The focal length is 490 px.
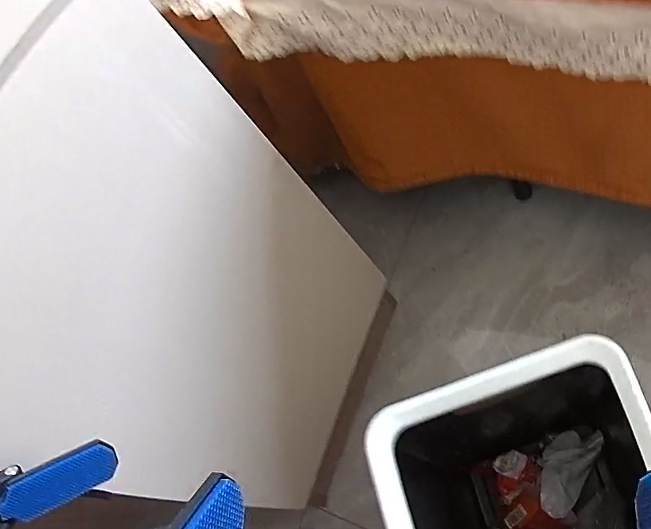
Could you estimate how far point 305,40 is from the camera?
0.472 m

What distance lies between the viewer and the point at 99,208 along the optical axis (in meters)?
0.310

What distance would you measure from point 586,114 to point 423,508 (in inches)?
15.85

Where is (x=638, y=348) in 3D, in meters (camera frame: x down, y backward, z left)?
(0.101, -0.533, -0.403)

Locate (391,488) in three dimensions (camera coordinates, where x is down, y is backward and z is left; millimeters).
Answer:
(164, -333, -44)

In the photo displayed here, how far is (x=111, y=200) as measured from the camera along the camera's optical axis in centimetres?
31.7

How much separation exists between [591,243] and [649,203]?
0.483 ft

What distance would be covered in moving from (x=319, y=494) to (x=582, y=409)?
0.382 metres

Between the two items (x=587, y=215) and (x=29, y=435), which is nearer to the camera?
(x=29, y=435)

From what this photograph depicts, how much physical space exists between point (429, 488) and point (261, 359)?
0.203 metres

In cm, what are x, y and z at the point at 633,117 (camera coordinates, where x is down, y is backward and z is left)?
(-15.4, -38.6, -28.1)

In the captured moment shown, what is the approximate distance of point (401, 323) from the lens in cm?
72.1

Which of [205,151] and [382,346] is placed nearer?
[205,151]

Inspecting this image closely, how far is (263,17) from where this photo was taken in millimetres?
459

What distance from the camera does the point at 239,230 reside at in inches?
16.79

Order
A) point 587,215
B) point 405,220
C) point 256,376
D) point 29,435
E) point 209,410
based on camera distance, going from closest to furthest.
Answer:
1. point 29,435
2. point 209,410
3. point 256,376
4. point 587,215
5. point 405,220

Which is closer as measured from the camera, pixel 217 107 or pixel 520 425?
pixel 217 107

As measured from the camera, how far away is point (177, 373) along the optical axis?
388 millimetres

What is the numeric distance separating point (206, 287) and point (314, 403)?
9.04 inches

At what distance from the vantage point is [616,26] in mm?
303

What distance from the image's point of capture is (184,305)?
38.7cm

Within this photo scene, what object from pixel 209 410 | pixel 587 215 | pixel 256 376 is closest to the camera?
pixel 209 410

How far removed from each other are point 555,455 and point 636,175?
34.0cm
